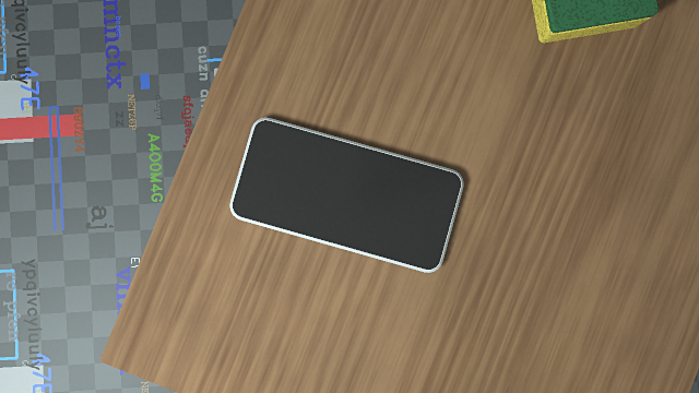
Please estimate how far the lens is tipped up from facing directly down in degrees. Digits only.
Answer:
2
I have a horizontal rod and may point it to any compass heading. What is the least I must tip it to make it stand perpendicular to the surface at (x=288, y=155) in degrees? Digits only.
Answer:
90
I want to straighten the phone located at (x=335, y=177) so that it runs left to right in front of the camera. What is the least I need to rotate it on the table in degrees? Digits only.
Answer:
16
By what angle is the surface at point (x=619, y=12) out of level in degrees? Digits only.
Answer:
1
